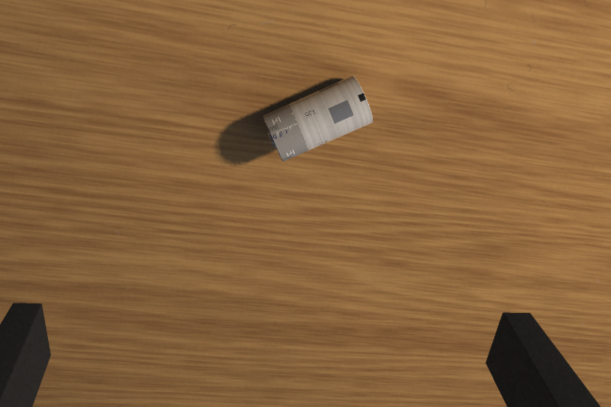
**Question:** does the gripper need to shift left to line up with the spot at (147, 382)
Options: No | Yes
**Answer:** Yes

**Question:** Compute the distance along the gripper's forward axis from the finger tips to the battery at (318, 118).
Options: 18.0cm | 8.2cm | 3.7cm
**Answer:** 18.0cm

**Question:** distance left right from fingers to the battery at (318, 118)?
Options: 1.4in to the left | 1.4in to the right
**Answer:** 1.4in to the right

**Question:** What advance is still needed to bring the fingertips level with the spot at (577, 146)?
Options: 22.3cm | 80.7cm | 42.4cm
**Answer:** 22.3cm

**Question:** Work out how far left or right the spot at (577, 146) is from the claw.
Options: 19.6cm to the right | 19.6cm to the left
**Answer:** 19.6cm to the right

